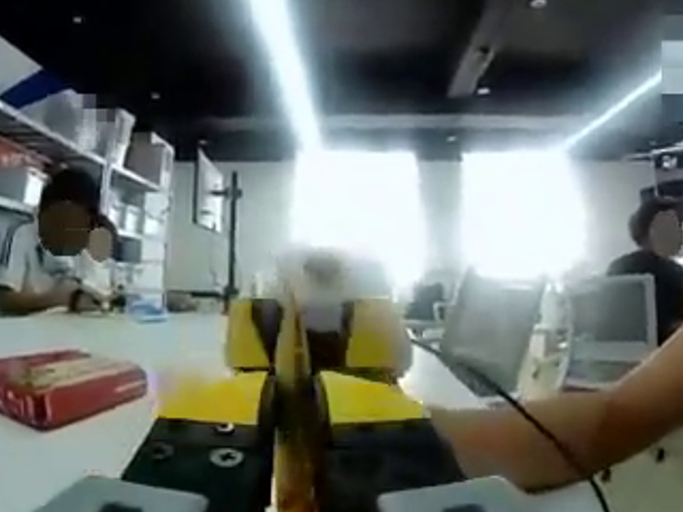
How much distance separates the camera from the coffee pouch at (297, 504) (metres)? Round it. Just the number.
0.1
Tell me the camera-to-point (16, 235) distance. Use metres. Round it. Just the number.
1.3
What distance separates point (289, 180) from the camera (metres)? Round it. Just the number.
5.2
